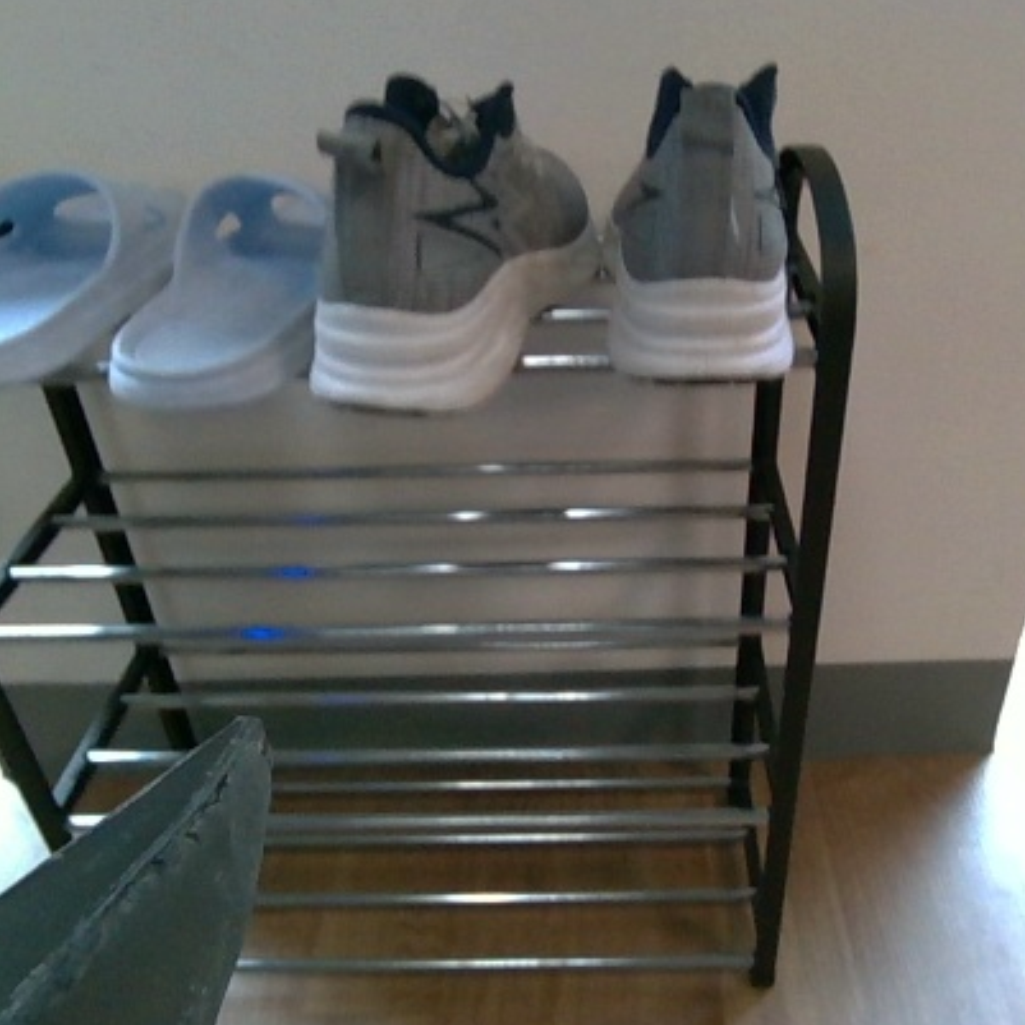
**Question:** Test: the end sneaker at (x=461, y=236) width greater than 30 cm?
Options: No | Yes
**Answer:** No

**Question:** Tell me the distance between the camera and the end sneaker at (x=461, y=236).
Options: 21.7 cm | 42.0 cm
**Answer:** 42.0 cm

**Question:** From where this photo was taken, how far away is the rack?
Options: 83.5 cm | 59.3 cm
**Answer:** 83.5 cm

